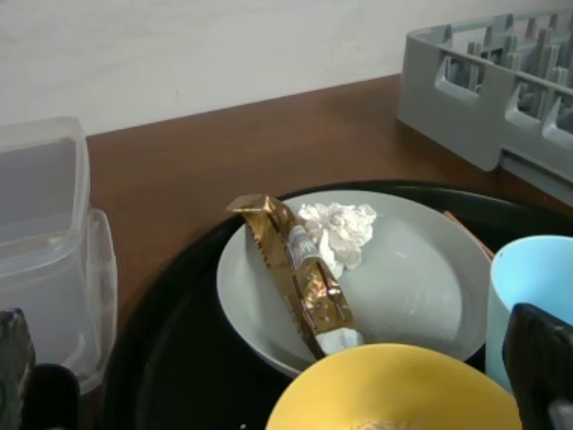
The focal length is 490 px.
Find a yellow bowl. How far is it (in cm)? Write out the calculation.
Pixel: (385, 385)
Edges: (289, 387), (500, 387)
Span in the image = 500 − 289 = 211 px
True span ≈ 9.6 cm
Depth = focal length × true span / span in the image = 490 × 9.6 / 211 = 22.3 cm
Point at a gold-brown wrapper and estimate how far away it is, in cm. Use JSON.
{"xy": [309, 287], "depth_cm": 30.4}
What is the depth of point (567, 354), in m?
0.08
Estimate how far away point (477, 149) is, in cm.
48.6
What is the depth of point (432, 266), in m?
0.36
